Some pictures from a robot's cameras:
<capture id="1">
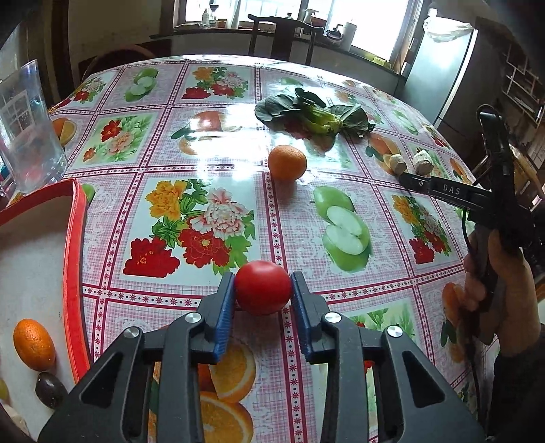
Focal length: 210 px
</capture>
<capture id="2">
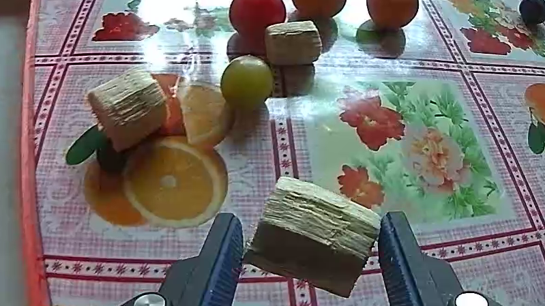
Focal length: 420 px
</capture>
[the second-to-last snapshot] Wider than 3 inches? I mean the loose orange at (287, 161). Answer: Nope.
